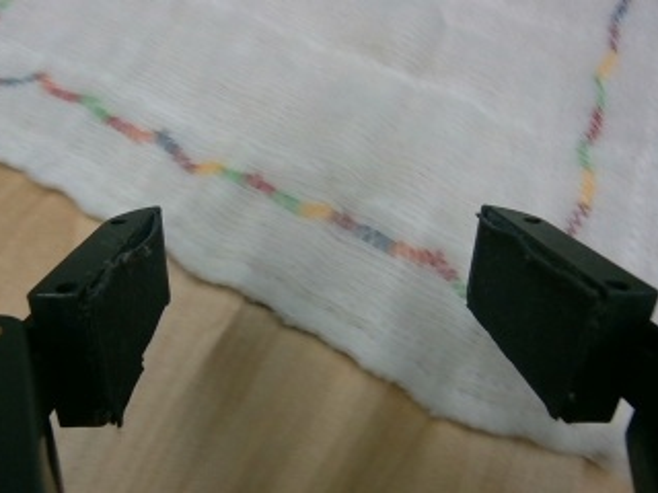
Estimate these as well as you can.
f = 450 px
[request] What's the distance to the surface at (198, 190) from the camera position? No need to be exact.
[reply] Looks like 5 inches.
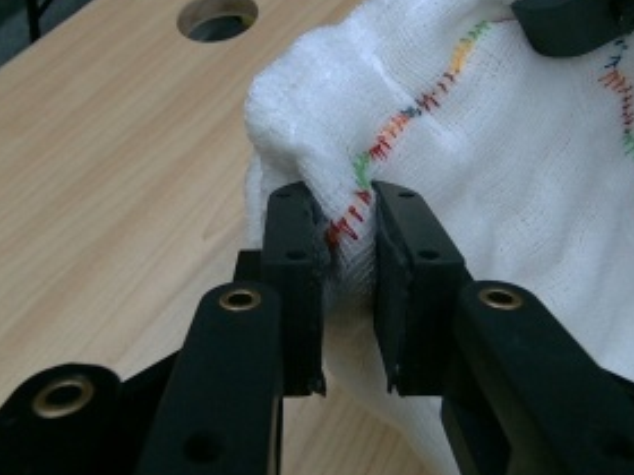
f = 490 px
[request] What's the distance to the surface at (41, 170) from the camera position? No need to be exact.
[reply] Looks like 9 inches.
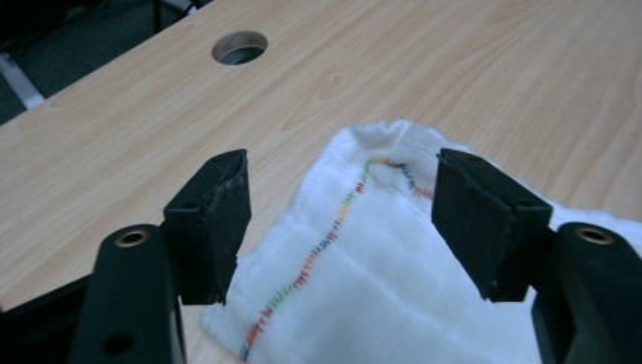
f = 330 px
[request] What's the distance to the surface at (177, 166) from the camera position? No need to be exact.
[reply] Looks like 9 inches.
